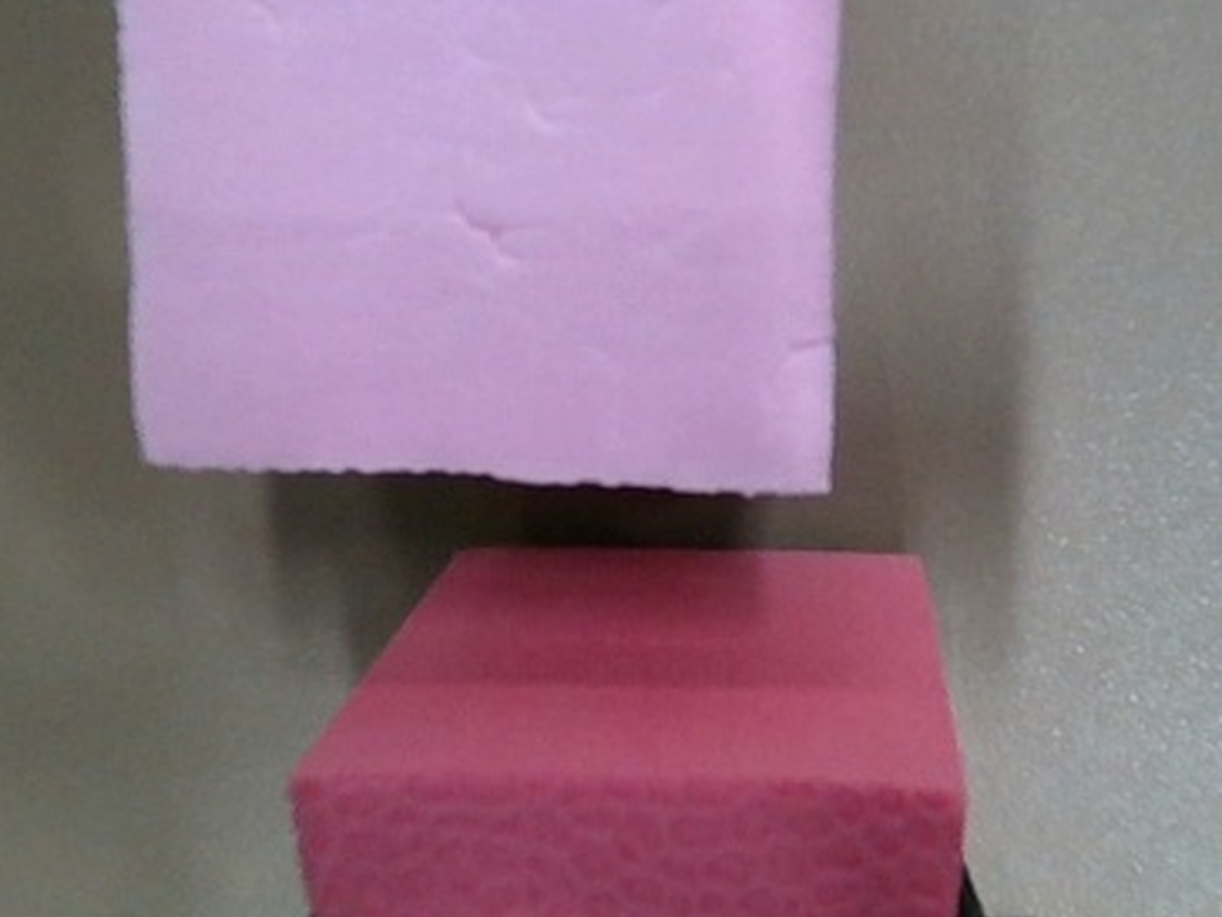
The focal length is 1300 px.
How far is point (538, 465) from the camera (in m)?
0.111
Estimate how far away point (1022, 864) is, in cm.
18.0
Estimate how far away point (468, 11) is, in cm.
10.6
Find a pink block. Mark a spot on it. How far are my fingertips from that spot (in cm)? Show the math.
Where the fingertips would meet: pixel (670, 844), depth: about 16.4 cm
Pink block: pixel (632, 804), depth: about 11.3 cm
Ahead = object depth - fingertip depth = 11.3 - 16.4 = -5.1 cm
Right of the fingertips: about 0.0 cm
Down from the fingertips: about -2.2 cm
Total distance = sqrt(ahead^2 + right^2 + down^2) = sqrt((-5.1)^2 + 0.0^2 + (-2.2)^2) = 5.6 cm
